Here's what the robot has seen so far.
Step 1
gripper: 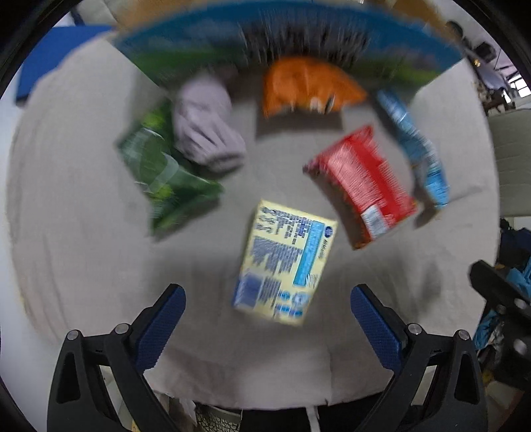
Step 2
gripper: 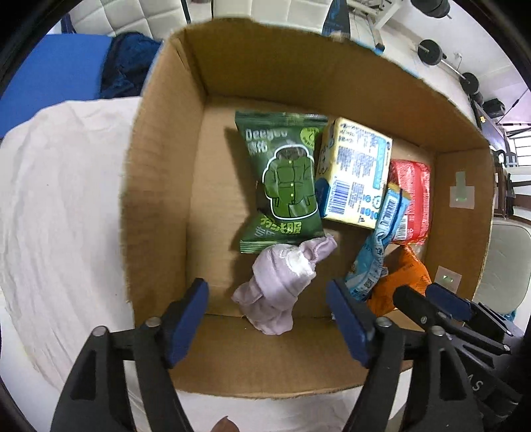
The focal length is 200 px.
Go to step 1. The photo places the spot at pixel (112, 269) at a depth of 17.1 cm.
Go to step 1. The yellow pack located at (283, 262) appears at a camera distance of 16.5 cm.
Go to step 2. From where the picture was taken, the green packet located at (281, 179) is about 15.5 cm away.
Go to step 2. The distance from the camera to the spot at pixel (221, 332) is 18.2 cm.
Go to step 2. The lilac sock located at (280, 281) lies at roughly 14.5 cm from the camera.
